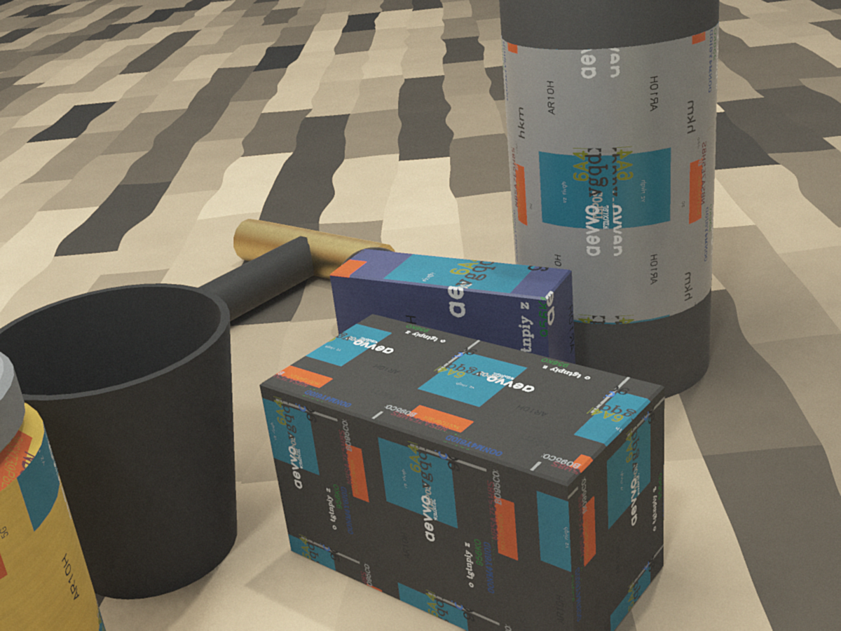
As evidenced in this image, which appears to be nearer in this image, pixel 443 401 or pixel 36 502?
pixel 36 502

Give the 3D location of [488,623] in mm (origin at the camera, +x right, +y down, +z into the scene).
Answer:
(22, 97, 318)

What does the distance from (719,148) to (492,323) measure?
1.434 feet

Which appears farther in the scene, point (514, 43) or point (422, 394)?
point (514, 43)

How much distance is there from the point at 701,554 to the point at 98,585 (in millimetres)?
212

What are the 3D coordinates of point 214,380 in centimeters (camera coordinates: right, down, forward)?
(-6.9, 2.2, 33.8)

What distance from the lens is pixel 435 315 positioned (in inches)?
15.81

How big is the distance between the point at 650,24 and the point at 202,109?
75.3cm

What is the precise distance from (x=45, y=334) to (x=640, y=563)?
22.7 centimetres

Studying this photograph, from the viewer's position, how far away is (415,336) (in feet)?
1.19

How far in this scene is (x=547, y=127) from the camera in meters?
0.40

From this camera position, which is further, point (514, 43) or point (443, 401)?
point (514, 43)

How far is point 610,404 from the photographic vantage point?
307 millimetres

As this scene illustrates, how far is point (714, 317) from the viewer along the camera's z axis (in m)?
0.51

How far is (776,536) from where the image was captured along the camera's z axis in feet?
1.16

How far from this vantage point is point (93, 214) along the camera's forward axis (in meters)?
0.76

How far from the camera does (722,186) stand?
0.68 m

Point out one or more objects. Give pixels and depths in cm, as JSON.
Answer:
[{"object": "cup", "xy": [137, 432], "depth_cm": 32.0}]
